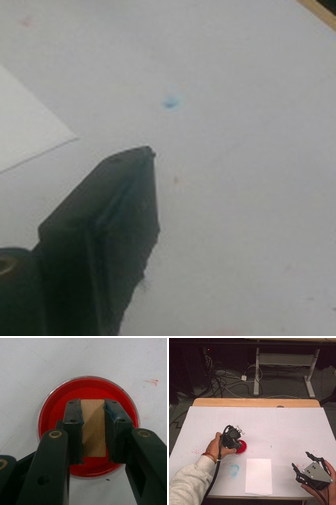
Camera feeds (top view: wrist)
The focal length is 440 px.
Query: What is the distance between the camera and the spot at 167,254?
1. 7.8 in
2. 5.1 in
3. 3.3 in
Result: 1
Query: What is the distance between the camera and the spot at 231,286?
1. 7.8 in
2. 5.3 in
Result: 1
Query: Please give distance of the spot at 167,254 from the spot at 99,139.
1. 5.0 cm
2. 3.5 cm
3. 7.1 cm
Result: 3
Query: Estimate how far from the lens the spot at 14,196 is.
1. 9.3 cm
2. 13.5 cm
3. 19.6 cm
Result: 3
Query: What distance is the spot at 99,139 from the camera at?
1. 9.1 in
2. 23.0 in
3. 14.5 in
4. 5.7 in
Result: 1
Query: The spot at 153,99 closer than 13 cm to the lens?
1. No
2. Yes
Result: 1
